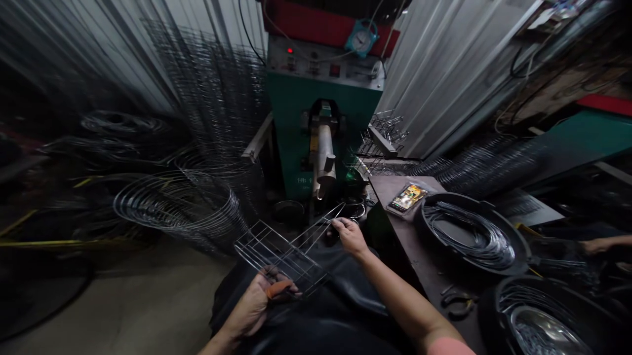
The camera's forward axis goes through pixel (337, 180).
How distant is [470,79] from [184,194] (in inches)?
69.98

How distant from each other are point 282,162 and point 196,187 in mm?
358

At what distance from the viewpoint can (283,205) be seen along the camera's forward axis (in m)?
1.042

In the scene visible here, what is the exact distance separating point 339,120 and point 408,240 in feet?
2.095

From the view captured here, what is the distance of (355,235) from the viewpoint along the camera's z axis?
0.343 m

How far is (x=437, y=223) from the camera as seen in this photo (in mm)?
661

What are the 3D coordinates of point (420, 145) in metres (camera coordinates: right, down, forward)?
(0.827, -0.464, 1.561)

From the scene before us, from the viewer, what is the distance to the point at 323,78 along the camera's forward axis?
18.04 inches

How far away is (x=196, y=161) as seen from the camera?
66.4 centimetres

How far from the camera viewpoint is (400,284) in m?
0.306

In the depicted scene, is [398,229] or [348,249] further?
[398,229]

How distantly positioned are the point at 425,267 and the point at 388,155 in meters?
0.519

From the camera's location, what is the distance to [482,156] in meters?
1.232

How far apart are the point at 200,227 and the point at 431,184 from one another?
1.051 meters

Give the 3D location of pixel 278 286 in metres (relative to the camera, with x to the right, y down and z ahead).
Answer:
(-0.106, 0.252, 0.280)

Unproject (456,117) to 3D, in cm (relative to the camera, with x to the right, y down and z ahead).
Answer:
(98.3, -69.4, 129.9)

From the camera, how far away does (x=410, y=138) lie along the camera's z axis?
4.932 feet

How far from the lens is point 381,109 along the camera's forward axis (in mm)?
1148

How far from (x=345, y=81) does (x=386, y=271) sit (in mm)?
663
